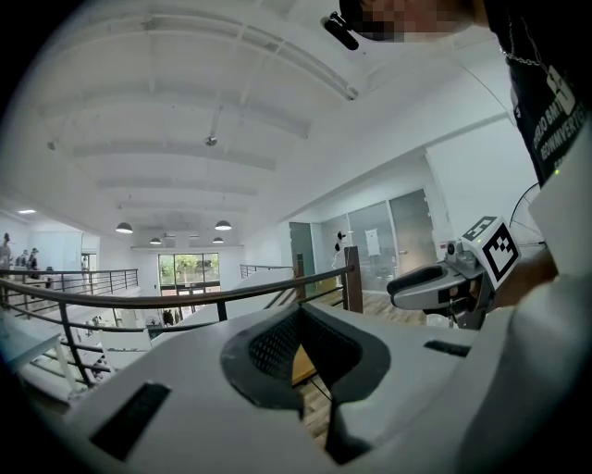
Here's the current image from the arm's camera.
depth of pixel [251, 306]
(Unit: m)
About 2.361 meters
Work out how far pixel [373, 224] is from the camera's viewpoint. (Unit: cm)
About 367.4 centimeters
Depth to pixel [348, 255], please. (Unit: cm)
About 197.2 centimeters
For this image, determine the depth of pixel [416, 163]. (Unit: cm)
About 196.1 centimeters
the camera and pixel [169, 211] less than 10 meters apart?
Yes
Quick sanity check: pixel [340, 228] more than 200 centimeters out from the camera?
Yes
